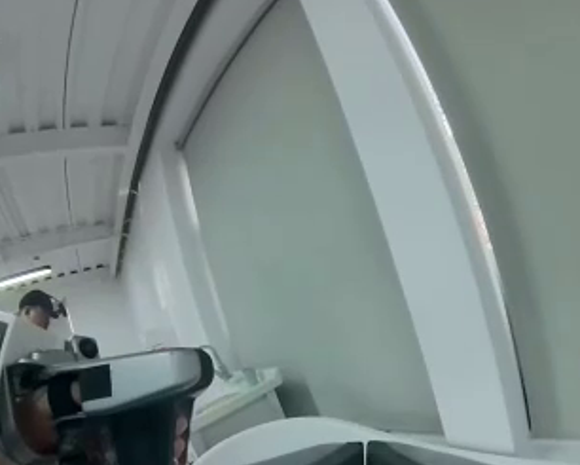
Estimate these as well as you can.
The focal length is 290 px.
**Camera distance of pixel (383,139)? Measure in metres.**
0.719 m

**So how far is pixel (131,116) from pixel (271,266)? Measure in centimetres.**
171.6 cm

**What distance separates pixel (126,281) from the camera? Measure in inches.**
166.5 in

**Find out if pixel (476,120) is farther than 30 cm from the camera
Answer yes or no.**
yes

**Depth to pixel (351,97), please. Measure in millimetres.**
791 mm

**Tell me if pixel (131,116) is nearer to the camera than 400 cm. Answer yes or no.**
yes

